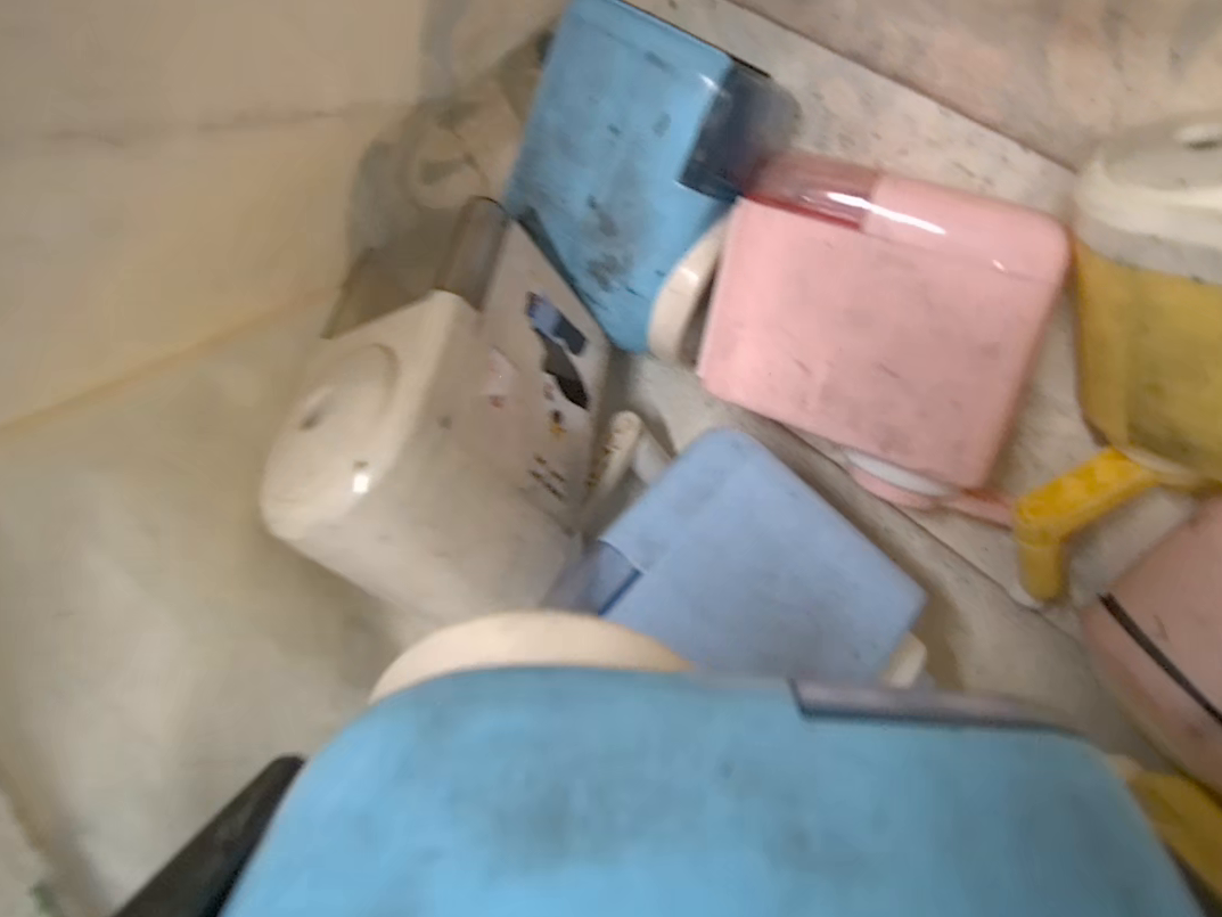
Operator: Quick one: the pink sharpener at (887, 284) narrower than 15 centimetres? Write 1 for yes and 0 for no.
Robot: 1
Operator: Which horizontal direction should the pink sharpener at (887, 284) be moved so that it is in the centre of the image, not off to one side?
Robot: Left
